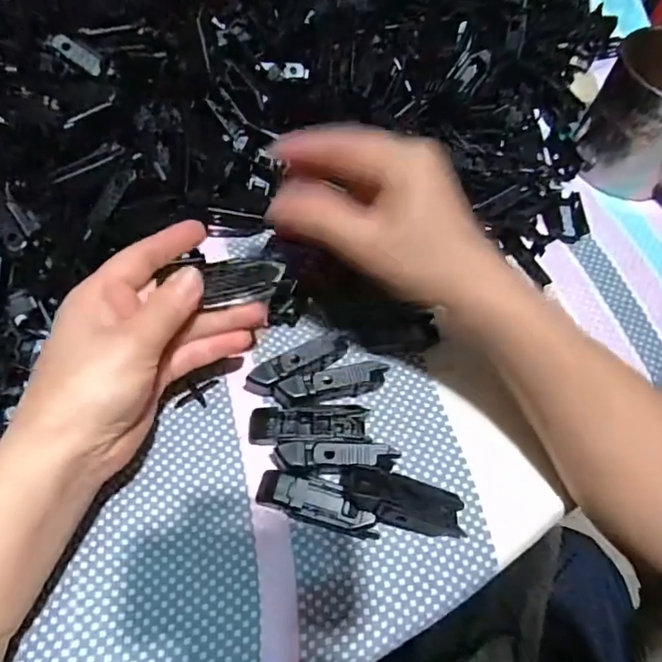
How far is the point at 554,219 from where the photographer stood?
38.5 centimetres

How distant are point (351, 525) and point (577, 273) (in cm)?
24.6

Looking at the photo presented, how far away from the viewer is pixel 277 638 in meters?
0.245

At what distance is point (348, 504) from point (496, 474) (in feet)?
0.293

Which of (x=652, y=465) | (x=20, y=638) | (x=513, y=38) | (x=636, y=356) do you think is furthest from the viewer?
(x=513, y=38)

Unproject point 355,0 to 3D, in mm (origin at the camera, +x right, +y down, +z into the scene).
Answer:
(21, -289, 446)

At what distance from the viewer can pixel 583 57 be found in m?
0.492

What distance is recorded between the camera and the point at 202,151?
36.6 cm

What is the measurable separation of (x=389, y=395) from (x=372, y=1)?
13.98 inches

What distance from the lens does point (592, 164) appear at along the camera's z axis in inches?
16.46

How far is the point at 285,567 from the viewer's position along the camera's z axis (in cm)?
26.1

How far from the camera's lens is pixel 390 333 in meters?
0.334

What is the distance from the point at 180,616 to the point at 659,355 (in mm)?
329

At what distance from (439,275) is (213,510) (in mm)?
170

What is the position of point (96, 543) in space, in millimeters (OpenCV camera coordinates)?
(-120, 109, 262)

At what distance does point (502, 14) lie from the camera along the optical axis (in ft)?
1.431

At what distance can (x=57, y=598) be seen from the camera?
0.248 m

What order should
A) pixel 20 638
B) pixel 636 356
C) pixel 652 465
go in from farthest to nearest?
pixel 636 356, pixel 652 465, pixel 20 638

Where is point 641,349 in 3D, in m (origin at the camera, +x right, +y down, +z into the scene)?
(0.208, 0.012, 0.341)

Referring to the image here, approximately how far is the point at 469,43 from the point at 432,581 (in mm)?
411

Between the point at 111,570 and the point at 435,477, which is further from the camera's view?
the point at 435,477

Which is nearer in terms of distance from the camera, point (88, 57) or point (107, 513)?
point (107, 513)
